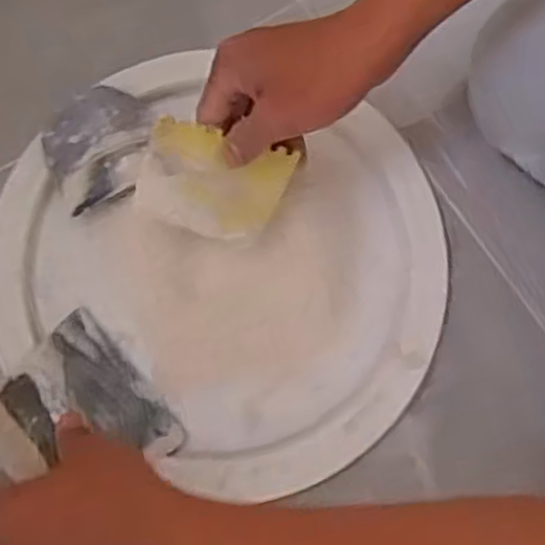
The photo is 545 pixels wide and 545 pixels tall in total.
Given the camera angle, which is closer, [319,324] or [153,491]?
[153,491]

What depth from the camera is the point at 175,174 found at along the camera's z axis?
0.463 metres

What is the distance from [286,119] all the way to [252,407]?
0.196 meters

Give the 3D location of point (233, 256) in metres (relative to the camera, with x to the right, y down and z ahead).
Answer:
(-0.026, -0.012, 0.533)

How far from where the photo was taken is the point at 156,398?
504mm

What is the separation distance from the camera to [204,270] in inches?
20.91

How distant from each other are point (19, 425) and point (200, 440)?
0.359 feet

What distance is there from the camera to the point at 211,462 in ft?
1.623

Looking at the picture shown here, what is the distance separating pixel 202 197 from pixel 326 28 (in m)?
0.132

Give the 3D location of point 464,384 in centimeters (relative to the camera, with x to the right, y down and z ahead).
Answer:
(12.6, 7.2, 51.9)

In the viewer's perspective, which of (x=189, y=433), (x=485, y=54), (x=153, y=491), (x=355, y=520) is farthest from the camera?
(x=189, y=433)

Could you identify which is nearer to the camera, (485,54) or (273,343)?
(485,54)

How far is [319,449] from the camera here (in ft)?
1.639

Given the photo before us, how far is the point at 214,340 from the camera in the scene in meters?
0.520

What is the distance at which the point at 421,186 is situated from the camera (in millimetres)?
538

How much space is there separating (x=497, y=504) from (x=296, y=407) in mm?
221

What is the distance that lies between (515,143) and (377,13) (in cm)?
14.3

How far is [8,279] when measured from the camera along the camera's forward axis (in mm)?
509

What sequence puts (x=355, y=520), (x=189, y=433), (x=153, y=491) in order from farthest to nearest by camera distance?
(x=189, y=433), (x=153, y=491), (x=355, y=520)

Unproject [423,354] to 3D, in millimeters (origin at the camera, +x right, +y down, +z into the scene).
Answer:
(97, 51, 509)

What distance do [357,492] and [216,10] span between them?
0.364m

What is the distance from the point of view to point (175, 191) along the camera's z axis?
1.549ft

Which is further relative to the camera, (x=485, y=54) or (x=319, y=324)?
(x=319, y=324)
